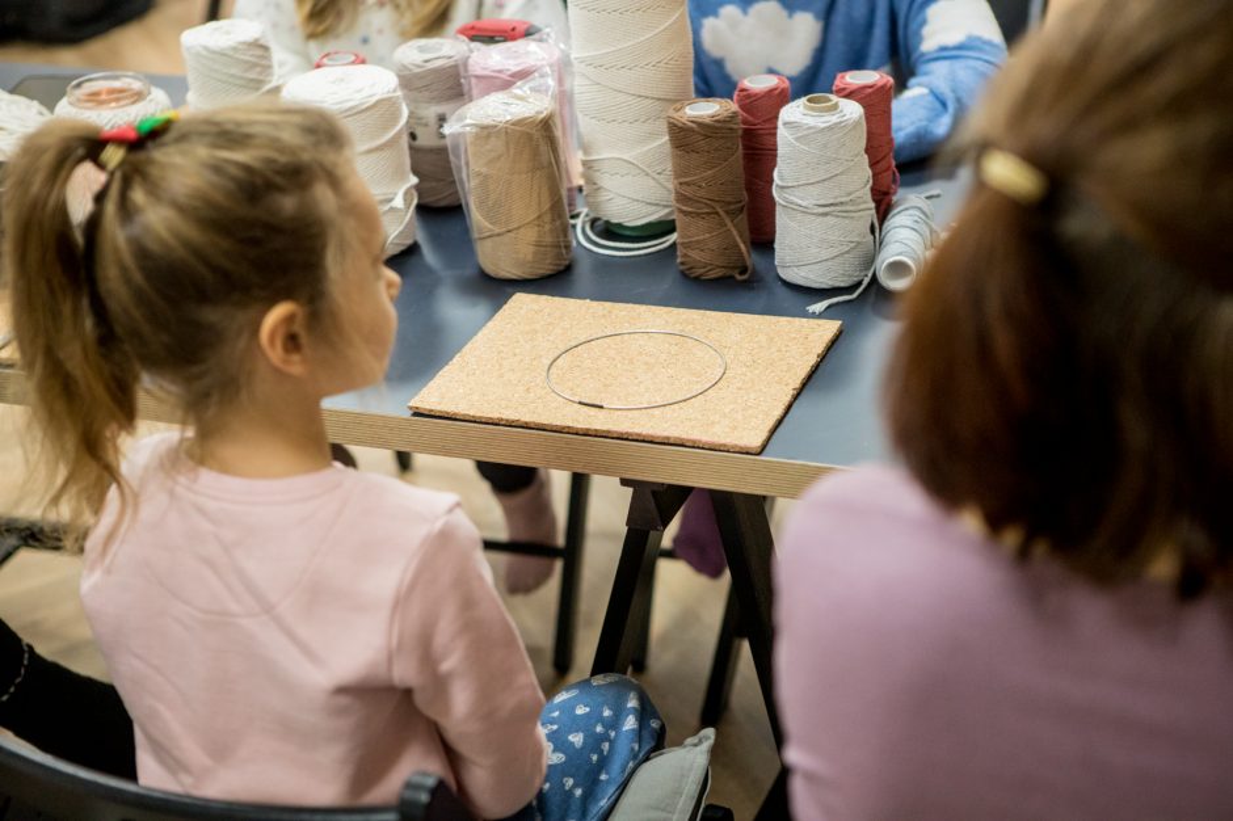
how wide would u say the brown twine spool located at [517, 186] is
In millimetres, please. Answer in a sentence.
A gripper closing on the brown twine spool located at [517, 186] needs an opening of about 93 millimetres.
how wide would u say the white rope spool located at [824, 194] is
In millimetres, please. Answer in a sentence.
A gripper closing on the white rope spool located at [824, 194] needs an opening of about 87 millimetres.
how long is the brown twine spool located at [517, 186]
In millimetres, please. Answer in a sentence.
Measured end to end, the brown twine spool located at [517, 186] is approximately 184 millimetres.
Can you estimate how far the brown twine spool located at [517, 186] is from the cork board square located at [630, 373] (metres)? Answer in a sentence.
The distance from the cork board square located at [630, 373] to the brown twine spool located at [517, 186] is 0.259 metres.
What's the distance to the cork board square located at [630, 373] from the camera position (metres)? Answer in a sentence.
The distance between the lens and the cork board square located at [630, 373] is 1.875 metres.
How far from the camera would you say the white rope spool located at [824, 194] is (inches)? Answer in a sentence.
Looking through the camera, the white rope spool located at [824, 194] is about 77.2 inches away.
